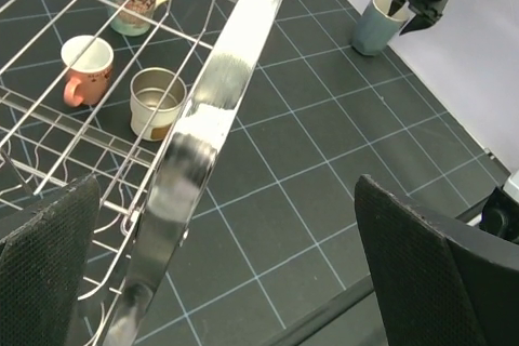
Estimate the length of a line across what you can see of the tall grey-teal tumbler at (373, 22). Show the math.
True size ~ 7.6 cm
Endpoints: (362, 13), (391, 37)
Apparent size = sqrt((391 - 362)**2 + (37 - 13)**2) = 38 px
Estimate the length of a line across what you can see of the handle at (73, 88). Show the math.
True size ~ 4.1 cm
Endpoints: (73, 77), (73, 106)
Apparent size = 106 - 77 = 29 px
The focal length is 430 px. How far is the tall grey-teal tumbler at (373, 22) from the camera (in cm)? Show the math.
Distance = focal length * true size / apparent size = 430 * 7.6 / 38 = 86.0 cm
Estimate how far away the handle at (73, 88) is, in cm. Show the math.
Distance = focal length * true size / apparent size = 430 * 4.1 / 29 = 60.8 cm
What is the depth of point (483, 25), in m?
0.84
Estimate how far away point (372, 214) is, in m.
0.13
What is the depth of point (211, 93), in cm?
16.2
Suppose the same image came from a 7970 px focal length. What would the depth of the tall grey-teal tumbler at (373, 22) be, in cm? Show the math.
Distance = focal length * true size / apparent size = 7970 * 7.6 / 38 = 1594.0 cm
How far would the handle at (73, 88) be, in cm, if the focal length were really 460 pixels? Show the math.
Distance = focal length * true size / apparent size = 460 * 4.1 / 29 = 65.0 cm
